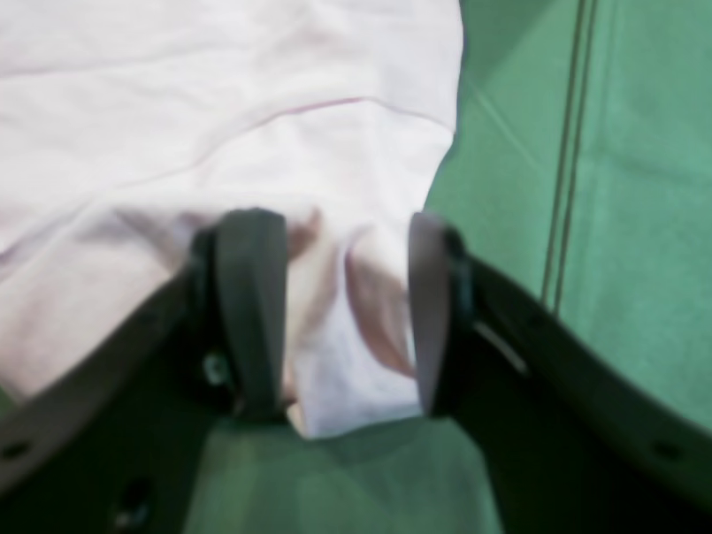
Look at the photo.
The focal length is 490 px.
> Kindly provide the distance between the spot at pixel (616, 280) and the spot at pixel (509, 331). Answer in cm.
16.2
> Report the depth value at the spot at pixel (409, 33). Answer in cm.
24.0
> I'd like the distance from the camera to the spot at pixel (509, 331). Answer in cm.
7.8
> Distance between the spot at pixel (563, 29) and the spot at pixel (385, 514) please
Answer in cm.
24.0
